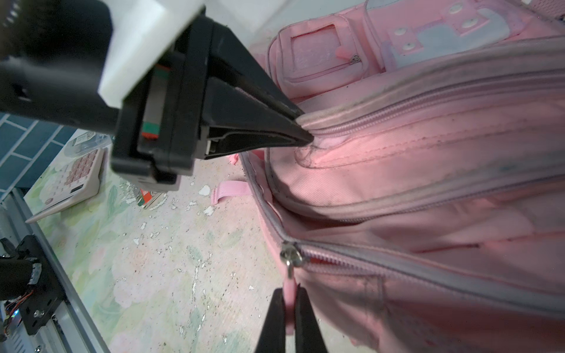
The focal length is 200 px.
### Of the surface at (141,31) and the surface at (417,163), which sits deeper in the scene? Tell me briefly.
The surface at (417,163), it's more distant.

### Of the surface at (422,205) and the surface at (135,85), which sits deeper in the scene? Tell me briefly.
The surface at (422,205), it's more distant.

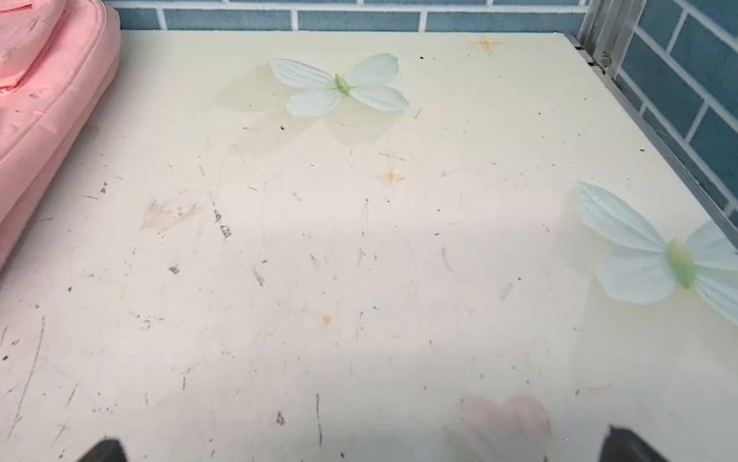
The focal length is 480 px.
### Of the surface at (303,197) and the surface at (318,391), which sits deeper in the scene? Tell me briefly.
The surface at (303,197), it's more distant.

### Of the surface at (105,413) and the surface at (289,73), which sits deeper in the scene? Tell me briefly.
The surface at (289,73), it's more distant.

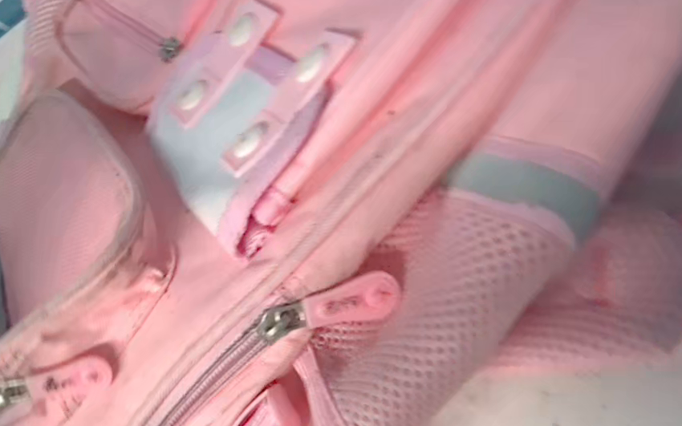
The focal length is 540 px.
### Of the surface at (223,66) and the surface at (681,330), which sits deeper in the scene? Tell me briefly.
The surface at (223,66), it's more distant.

### Of the surface at (161,108) and the surface at (334,213), which sits deeper in the scene? Tell me briefly.
The surface at (161,108), it's more distant.

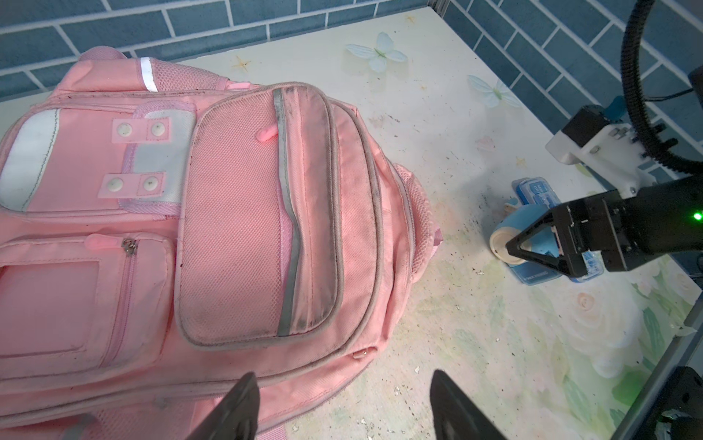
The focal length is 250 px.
### Of the surface at (563,95) and the surface at (590,393), which sits deeper in the scene? Tell me briefly.
The surface at (563,95), it's more distant.

